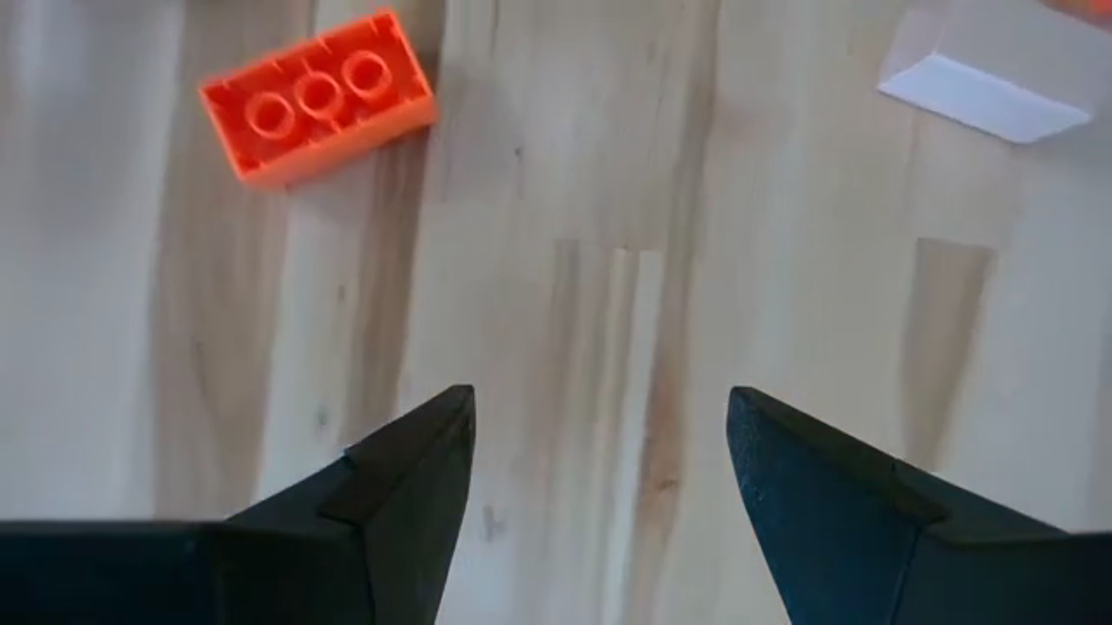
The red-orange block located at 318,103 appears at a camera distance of 17.5 cm.
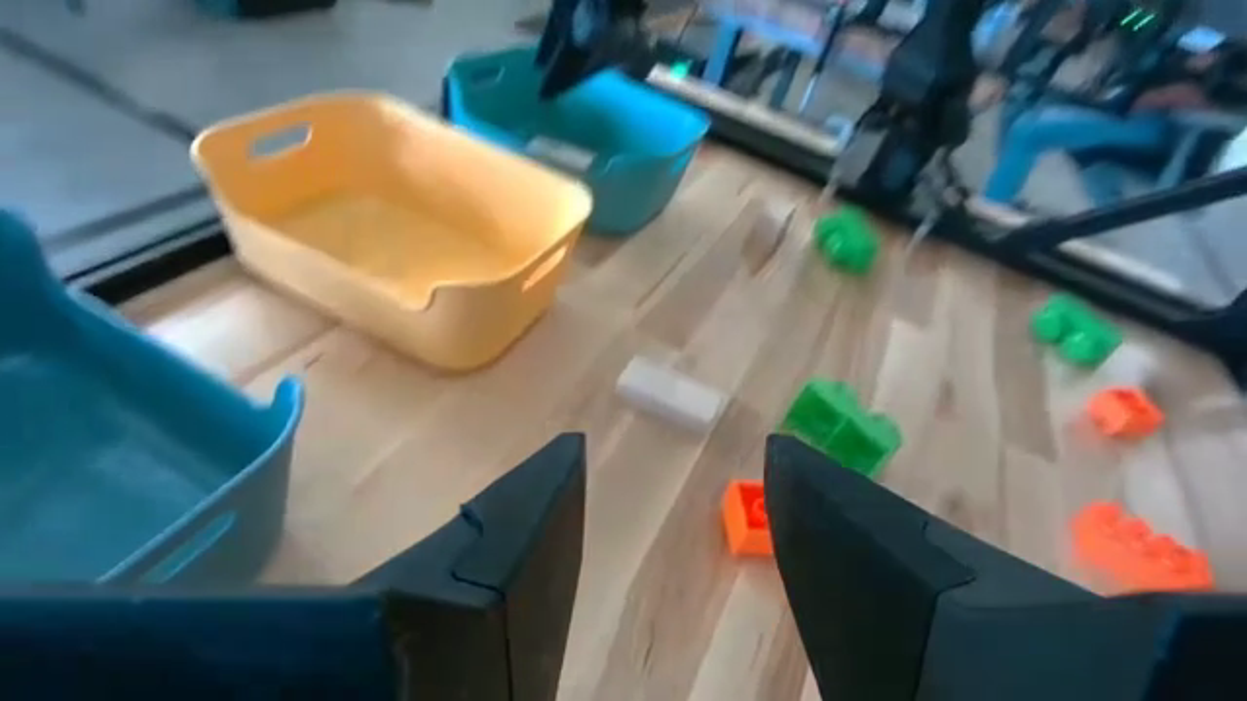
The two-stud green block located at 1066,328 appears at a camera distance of 55.1 cm.
